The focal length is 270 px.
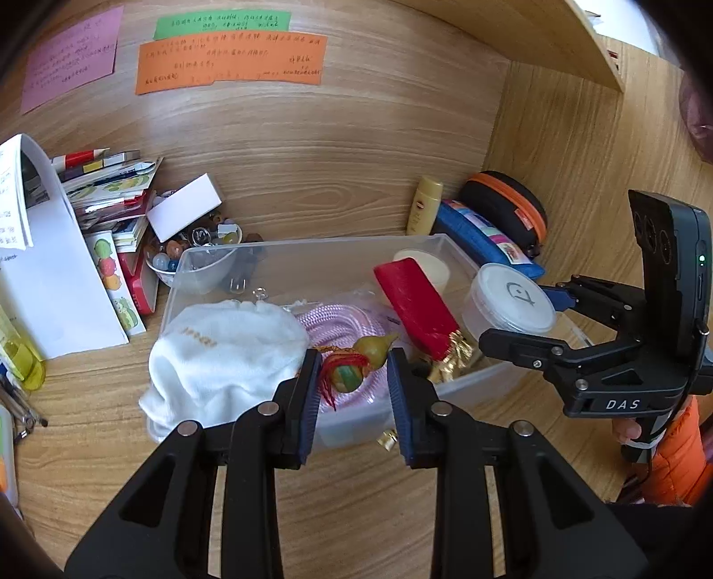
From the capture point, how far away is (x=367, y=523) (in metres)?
0.129

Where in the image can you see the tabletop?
(133, 445)

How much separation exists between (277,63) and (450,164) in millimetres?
308

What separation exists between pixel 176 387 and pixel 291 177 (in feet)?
0.919

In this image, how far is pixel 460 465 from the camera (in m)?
0.055

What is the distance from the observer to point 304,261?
24.2cm

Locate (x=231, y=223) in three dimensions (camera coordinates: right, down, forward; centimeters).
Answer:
(-13.6, -7.1, 27.0)

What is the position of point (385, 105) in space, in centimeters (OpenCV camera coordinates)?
(3.7, -23.7, 29.7)

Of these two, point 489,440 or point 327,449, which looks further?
point 327,449

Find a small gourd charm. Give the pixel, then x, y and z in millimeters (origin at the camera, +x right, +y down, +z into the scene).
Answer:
(372, 350), at (7, 29, 125)

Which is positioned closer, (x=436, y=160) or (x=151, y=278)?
(x=151, y=278)

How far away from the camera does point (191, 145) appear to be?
22.8 cm

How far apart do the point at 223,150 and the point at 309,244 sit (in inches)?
6.22

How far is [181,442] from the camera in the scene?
0.059m

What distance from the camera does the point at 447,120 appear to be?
0.346m

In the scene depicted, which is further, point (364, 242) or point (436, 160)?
point (436, 160)

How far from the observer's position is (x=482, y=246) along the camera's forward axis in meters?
0.332

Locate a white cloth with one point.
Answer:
[222,351]

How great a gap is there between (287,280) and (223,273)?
62 millimetres

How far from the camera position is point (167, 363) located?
0.096 meters
